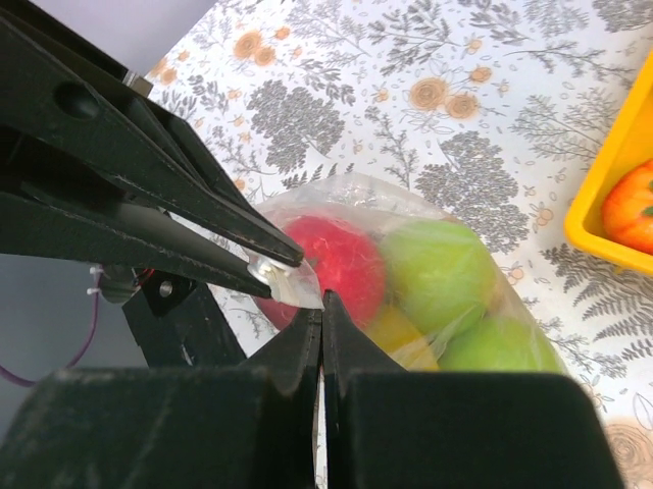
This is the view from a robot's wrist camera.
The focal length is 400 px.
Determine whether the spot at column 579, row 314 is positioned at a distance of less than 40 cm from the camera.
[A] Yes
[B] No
A
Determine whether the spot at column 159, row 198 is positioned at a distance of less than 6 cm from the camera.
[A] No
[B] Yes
A
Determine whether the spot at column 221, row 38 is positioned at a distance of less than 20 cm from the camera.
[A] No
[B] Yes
A
